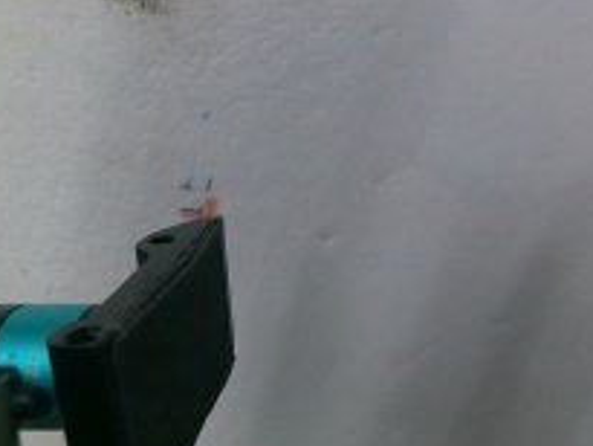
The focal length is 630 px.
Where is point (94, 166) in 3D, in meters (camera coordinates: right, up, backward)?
(-0.045, 0.013, -0.150)

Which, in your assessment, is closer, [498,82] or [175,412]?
[175,412]

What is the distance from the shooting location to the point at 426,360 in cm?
14.3

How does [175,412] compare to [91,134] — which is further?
[91,134]

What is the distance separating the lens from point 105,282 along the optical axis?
0.156 metres

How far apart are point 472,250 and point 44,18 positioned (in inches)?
4.16

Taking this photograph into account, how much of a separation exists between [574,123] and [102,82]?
0.335 feet

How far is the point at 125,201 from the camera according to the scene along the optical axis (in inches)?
5.91

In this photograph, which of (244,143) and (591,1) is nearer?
(591,1)

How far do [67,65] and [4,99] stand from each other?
0.69 inches

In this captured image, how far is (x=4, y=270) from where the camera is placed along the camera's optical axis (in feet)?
0.528

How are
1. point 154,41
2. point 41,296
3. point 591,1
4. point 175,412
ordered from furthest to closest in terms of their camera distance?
point 41,296 > point 154,41 > point 591,1 > point 175,412

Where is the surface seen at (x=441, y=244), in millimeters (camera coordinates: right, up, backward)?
(32, -5, -136)

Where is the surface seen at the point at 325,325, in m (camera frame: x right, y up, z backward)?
(0.007, -0.024, -0.146)

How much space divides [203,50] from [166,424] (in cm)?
8.5

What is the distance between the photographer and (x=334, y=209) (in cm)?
14.0

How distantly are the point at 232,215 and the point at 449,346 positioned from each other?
2.27 inches

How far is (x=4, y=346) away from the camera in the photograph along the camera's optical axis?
83 mm

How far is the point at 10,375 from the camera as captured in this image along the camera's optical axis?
0.081 metres

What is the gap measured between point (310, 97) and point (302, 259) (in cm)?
3.6

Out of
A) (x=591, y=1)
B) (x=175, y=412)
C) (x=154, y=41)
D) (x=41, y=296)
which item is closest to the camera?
(x=175, y=412)

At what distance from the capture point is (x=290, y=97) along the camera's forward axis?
13.7cm

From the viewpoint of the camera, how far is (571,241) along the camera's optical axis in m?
0.129
